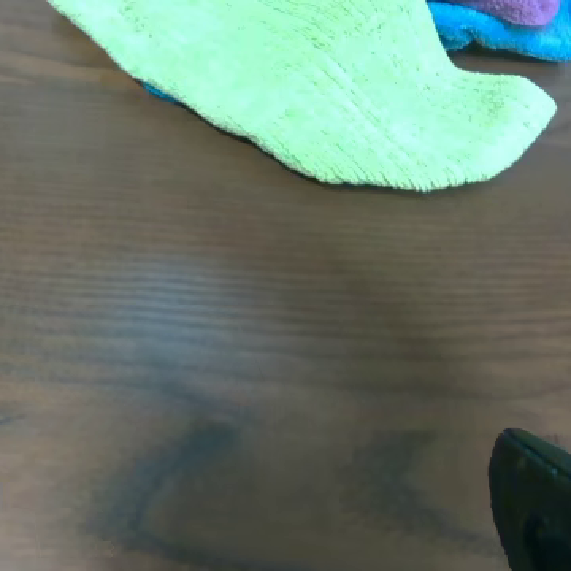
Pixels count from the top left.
Using the gripper's own axes, the move from the fingertips to the green cloth near 321,76 is 4.3 cm right, 5.8 cm up and 20.6 cm forward.
Measured at the fingertips, my distance to the blue cloth near 552,42 is 38.8 cm.
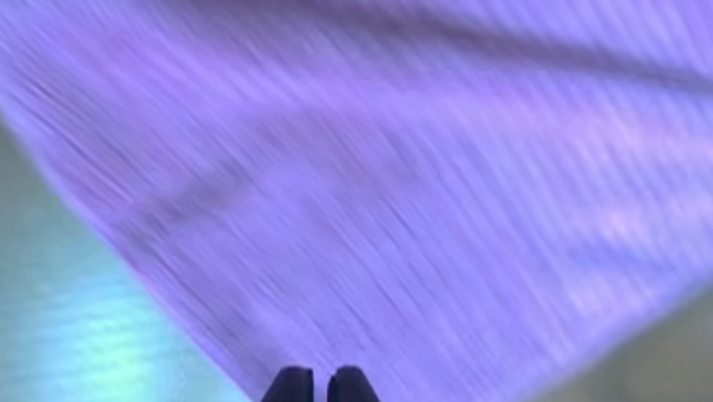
Using the gripper's own axes, the move from the fingertips to the cloth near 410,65 is 3.7 cm right, 0.1 cm up and 17.0 cm forward.
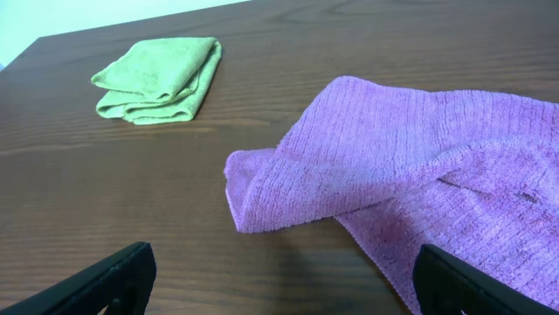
Using the gripper's own axes, the move from the fingertips to the green cloth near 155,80 is 15.9 cm left, 0.3 cm up and 29.2 cm forward.
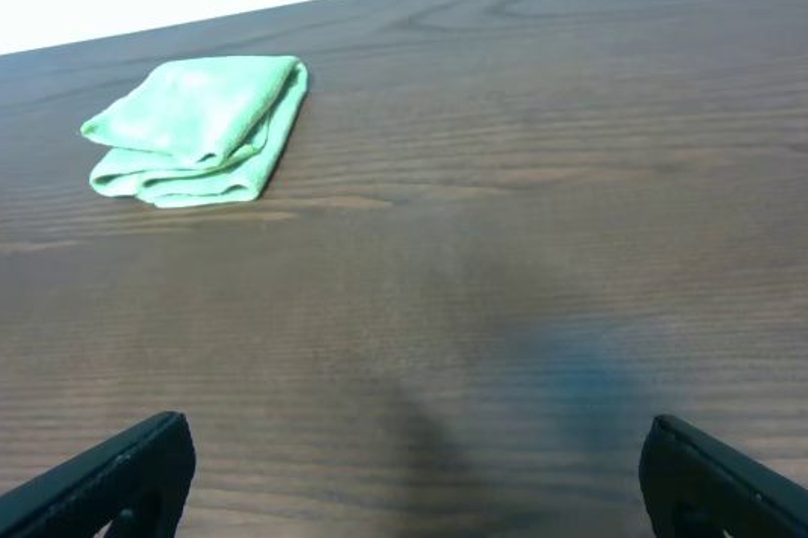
Using the gripper's own axes, the move from the fingertips to the green cloth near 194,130 is 15.8 cm left, 0.5 cm up and 29.1 cm forward.
